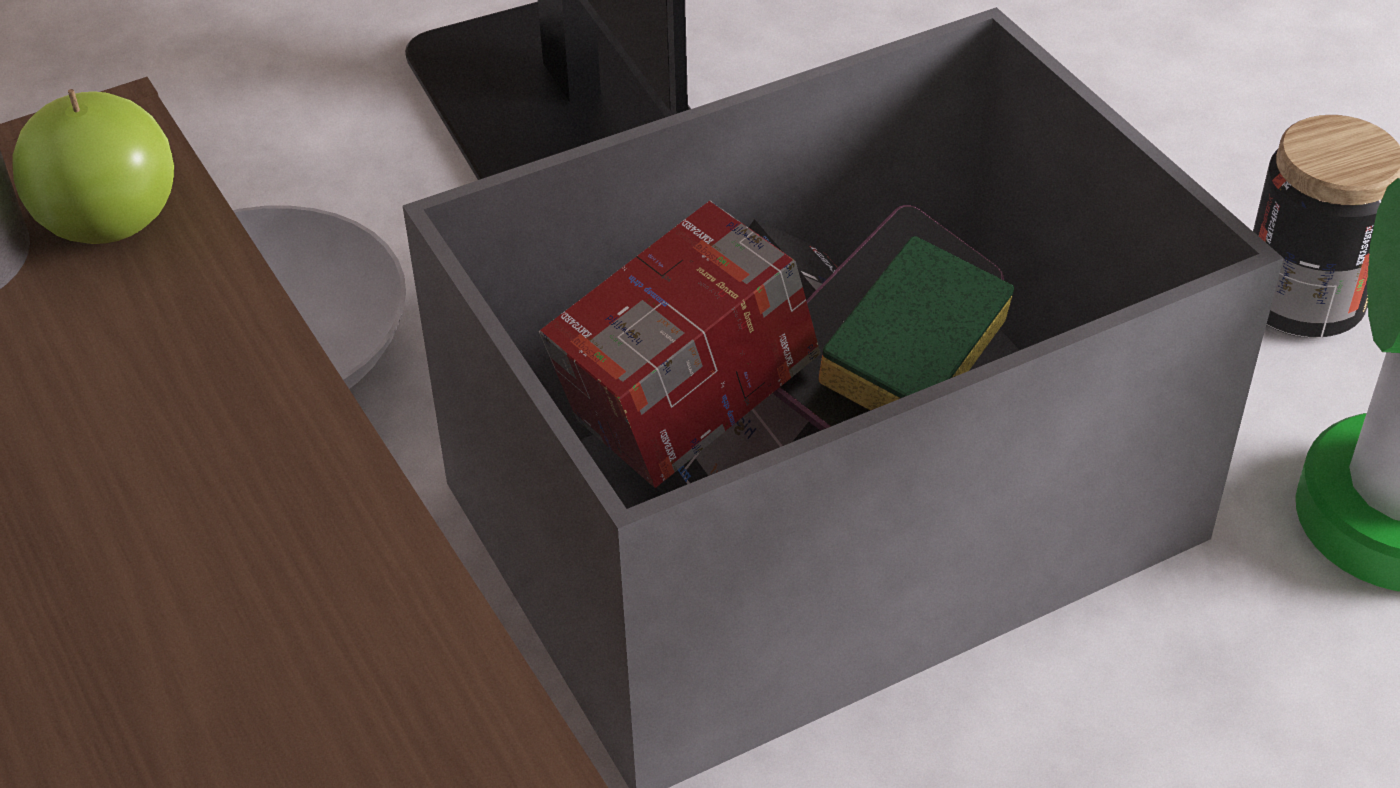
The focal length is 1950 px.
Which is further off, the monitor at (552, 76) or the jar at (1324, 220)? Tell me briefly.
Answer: The monitor is more distant.
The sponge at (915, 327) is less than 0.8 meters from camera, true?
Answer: no
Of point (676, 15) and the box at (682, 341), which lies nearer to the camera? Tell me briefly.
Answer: The box at (682, 341) is nearer the lens.
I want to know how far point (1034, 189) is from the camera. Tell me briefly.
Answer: It's 1.18 meters away.
